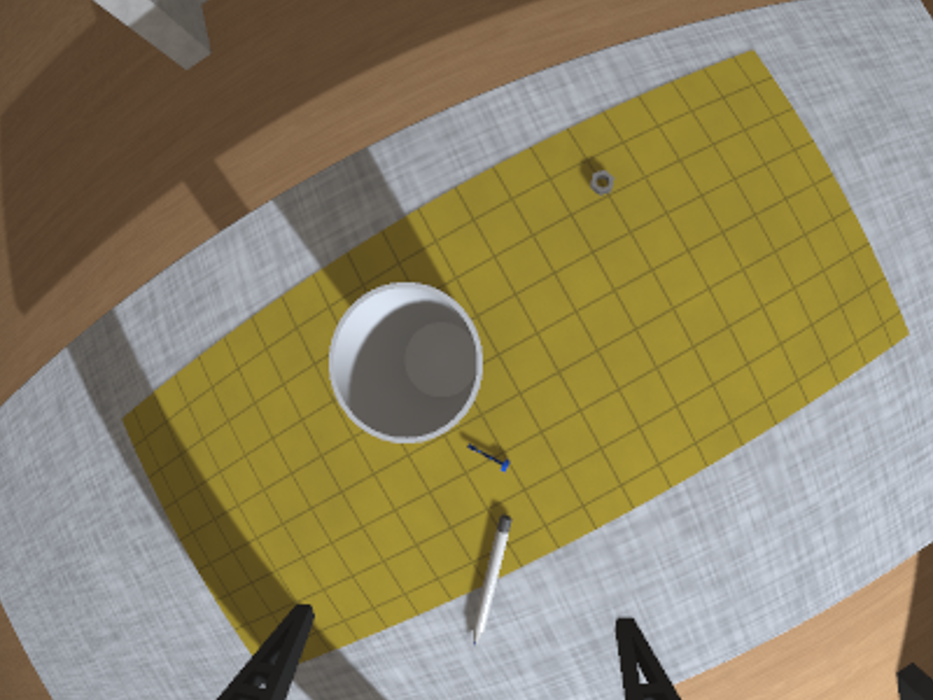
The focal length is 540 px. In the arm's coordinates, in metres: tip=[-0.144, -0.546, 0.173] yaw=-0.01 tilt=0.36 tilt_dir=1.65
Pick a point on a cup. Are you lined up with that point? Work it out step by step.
Cup: at (407, 362)
Going straight down, the gripper lands at: (514, 449)
Error right in the picture ≈ -0.081 m
Error up in the picture ≈ 0.064 m
Picture right, in the arm's axes = (cos(yaw), sin(yaw)) = (cos(-0.01), sin(-0.01)) = (1.000, -0.010)
Picture up, in the arm's axes = (-sin(yaw), cos(yaw)) = (0.010, 1.000)
Move = error right · picture right + error up · picture up = -0.081 · (1.000, -0.010) + 0.064 · (0.010, 1.000) = (-0.080, 0.065) m
Goal = tip + move = (-0.144, -0.546) + (-0.080, 0.065) = (-0.224, -0.481) m
Distance to move = √((-0.080)² + 0.065²) = 0.103 m
Lined up (within 0.02 m)? 0.103 ≥ 0.02, so no
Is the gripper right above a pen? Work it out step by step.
Pen: at (490, 577)
Going straight down, the gripper lands at: (514, 449)
Error right in the picture ≈ -0.017 m
Error up in the picture ≈ -0.100 m
Picture right, in the arm's axes = (cos(yaw), sin(yaw)) = (cos(-0.01), sin(-0.01)) = (1.000, -0.010)
Picture up, in the arm's axes = (-sin(yaw), cos(yaw)) = (0.010, 1.000)
Move = error right · picture right + error up · picture up = -0.017 · (1.000, -0.010) + (-0.100) · (0.010, 1.000) = (-0.018, -0.100) m
Goal = tip + move = (-0.144, -0.546) + (-0.018, -0.100) = (-0.162, -0.646) m
Distance to move = √((-0.018)² + (-0.100)²) = 0.102 m
Lined up (within 0.02 m)? 0.102 ≥ 0.02, so no
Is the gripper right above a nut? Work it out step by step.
Nut: at (602, 176)
Going straight down, the gripper lands at: (514, 449)
Error right in the picture ≈ 0.064 m
Error up in the picture ≈ 0.207 m
Picture right, in the arm's axes = (cos(yaw), sin(yaw)) = (cos(-0.01), sin(-0.01)) = (1.000, -0.010)
Picture up, in the arm's axes = (-sin(yaw), cos(yaw)) = (0.010, 1.000)
Move = error right · picture right + error up · picture up = 0.064 · (1.000, -0.010) + 0.207 · (0.010, 1.000) = (0.066, 0.206) m
Goal = tip + move = (-0.144, -0.546) + (0.066, 0.206) = (-0.078, -0.340) m
Distance to move = √(0.066² + 0.206²) = 0.216 m
Lined up (within 0.02 m)? 0.216 ≥ 0.02, so no
